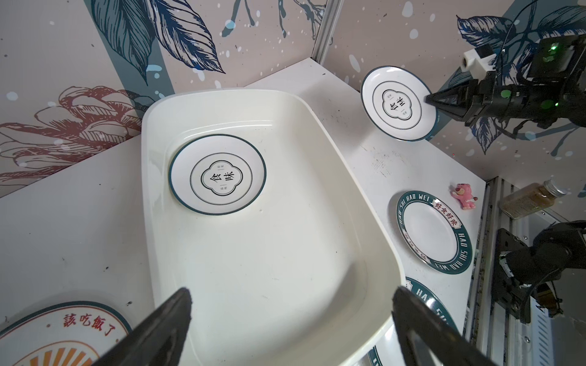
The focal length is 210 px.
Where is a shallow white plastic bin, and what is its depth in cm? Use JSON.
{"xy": [290, 270], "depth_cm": 35.3}
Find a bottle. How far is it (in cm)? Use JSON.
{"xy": [536, 197], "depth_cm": 51.1}
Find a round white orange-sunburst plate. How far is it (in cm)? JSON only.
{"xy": [66, 334], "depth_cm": 25.2}
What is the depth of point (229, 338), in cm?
28.7
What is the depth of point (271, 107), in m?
0.49
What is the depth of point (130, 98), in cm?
39.6
